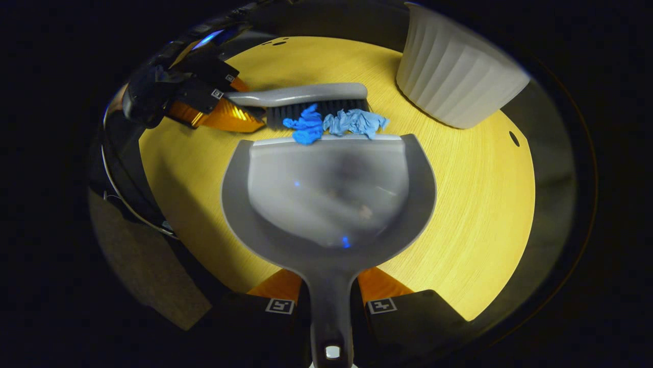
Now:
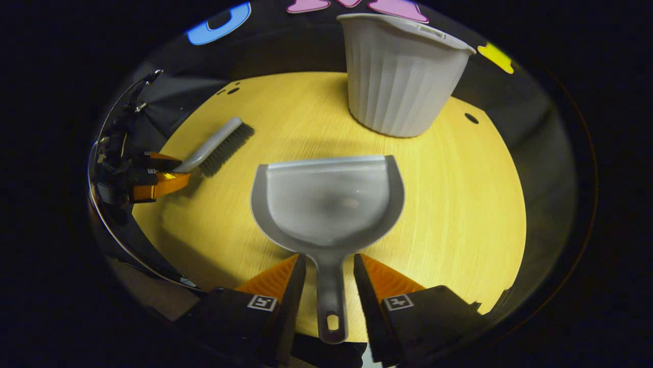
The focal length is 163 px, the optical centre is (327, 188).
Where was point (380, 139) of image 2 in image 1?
[421, 116]
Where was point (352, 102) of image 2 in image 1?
[401, 76]
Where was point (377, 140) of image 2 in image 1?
[417, 116]
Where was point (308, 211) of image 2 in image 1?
[317, 167]
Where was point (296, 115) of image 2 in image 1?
[337, 72]
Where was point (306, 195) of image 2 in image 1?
[321, 149]
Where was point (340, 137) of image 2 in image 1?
[378, 103]
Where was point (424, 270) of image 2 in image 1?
[418, 274]
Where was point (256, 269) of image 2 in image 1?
hidden
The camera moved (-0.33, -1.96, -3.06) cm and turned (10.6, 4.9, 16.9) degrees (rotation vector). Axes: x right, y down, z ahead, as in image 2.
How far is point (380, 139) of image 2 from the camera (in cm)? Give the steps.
Same point in image 1: (421, 116)
Lens distortion: too large to triangulate
Estimated depth ≈ 25.8 cm
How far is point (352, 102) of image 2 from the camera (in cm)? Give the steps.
Same point in image 1: (401, 76)
Lens distortion: too large to triangulate
Estimated depth ≈ 25.1 cm
